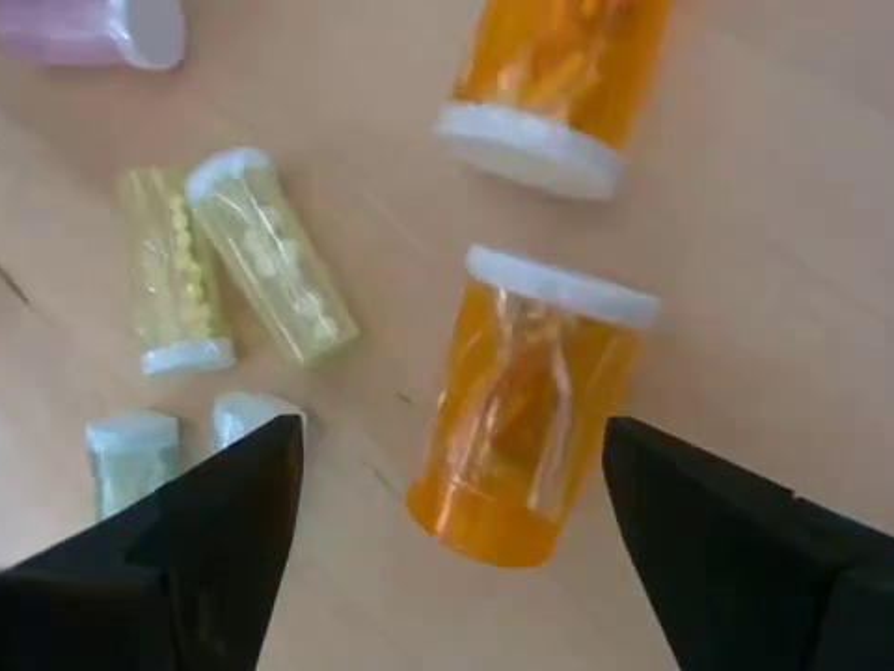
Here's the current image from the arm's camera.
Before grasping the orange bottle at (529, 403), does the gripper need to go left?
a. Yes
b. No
b. No
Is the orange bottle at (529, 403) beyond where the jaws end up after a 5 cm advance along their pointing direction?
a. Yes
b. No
b. No
